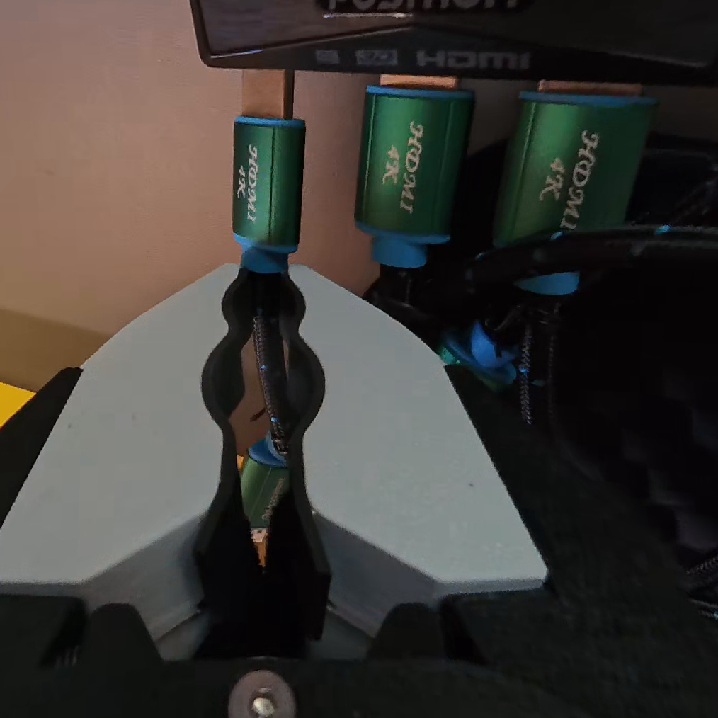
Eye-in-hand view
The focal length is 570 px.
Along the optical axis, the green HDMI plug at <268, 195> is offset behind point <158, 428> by 35 millimetres.
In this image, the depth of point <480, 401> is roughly 93 millimetres.
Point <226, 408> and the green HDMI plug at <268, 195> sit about 45 millimetres from each other.
